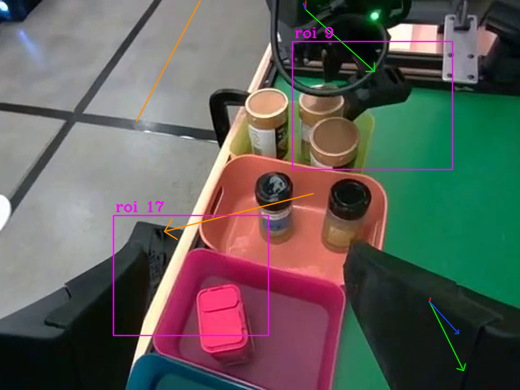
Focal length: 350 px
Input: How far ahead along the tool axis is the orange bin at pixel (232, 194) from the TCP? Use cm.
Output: 37.5 centimeters
